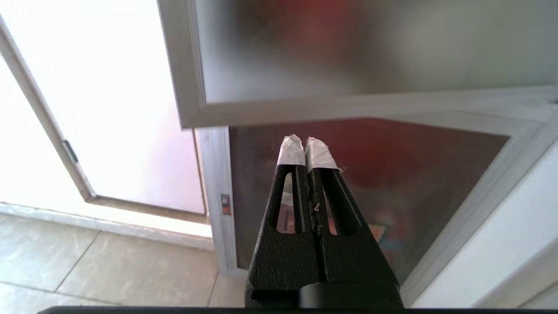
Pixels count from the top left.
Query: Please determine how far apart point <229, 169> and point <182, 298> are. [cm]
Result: about 71.0 centimeters
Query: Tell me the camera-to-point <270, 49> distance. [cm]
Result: about 29.3 centimeters
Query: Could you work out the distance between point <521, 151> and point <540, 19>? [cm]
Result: about 23.8 centimeters
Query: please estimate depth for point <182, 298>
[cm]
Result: about 107.3 centimeters
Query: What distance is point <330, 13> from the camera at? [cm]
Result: about 28.3 centimeters
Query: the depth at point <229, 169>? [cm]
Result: about 66.0 centimeters
